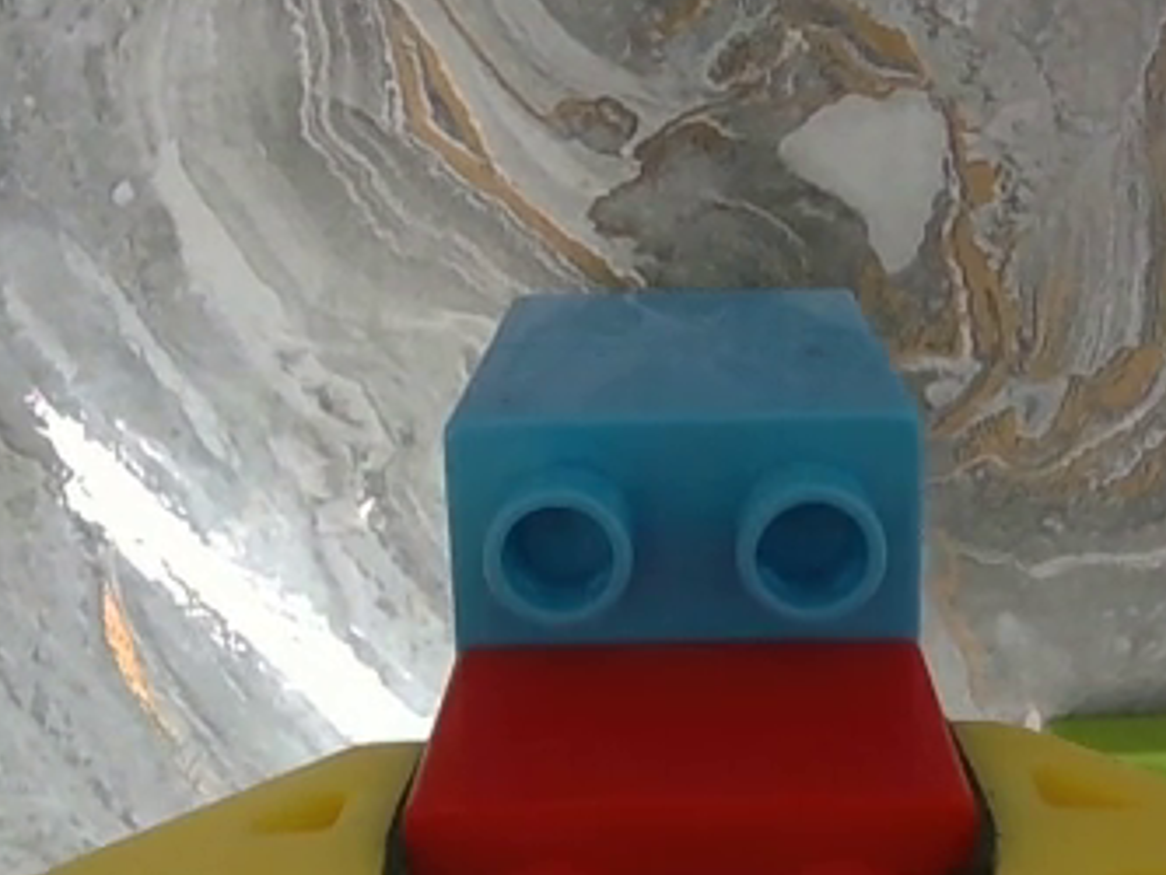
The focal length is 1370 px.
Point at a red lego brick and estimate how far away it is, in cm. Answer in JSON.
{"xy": [691, 855], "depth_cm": 7.5}
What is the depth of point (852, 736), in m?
0.08
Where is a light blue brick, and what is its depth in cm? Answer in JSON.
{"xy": [677, 463], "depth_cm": 8.9}
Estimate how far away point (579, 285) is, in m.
0.17
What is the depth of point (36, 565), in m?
0.17
